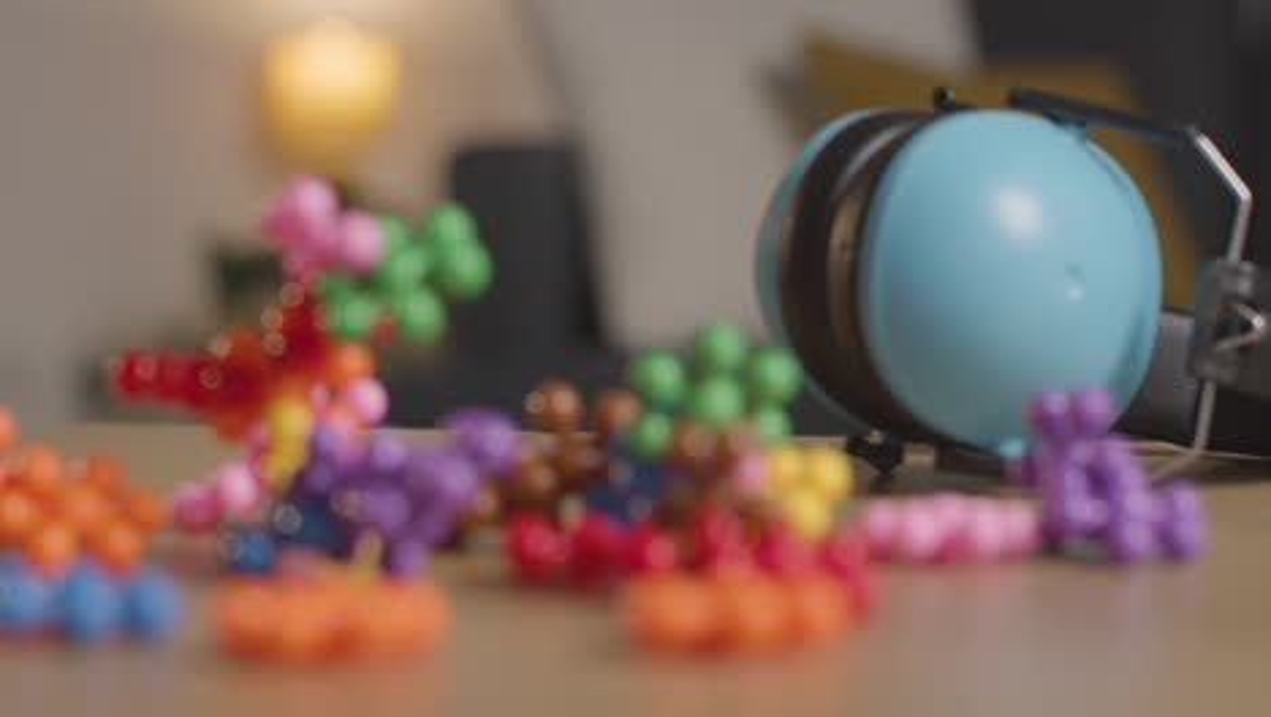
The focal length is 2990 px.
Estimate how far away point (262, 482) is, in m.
0.660
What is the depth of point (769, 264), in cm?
79.5
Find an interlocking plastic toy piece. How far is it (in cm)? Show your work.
Position in the image: (680, 552)
Edge pixels: (503, 547), (867, 558)
Apparent size = √((867 − 503)² + (558 − 547)²) = 364 px
Actual size ≈ 7.5 cm
Depth = focal length × actual size / apparent size = 2990 × 7.5 / 364 = 61.6 cm
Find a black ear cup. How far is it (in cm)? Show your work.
Position in the image: (835, 267)
Edge pixels: (840, 406), (843, 129)
Apparent size = √((843 − 840)² + (406 − 129)²) = 277 px
Actual size ≈ 7.2 cm
Depth = focal length × actual size / apparent size = 2990 × 7.2 / 277 = 77.7 cm
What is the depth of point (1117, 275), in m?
0.763
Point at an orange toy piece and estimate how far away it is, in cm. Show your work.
Position in the image: (327, 617)
Edge pixels: (215, 617), (449, 615)
Apparent size = √((449 − 215)² + (617 − 615)²) = 234 px
Actual size ≈ 4.4 cm
Depth = focal length × actual size / apparent size = 2990 × 4.4 / 234 = 56.2 cm
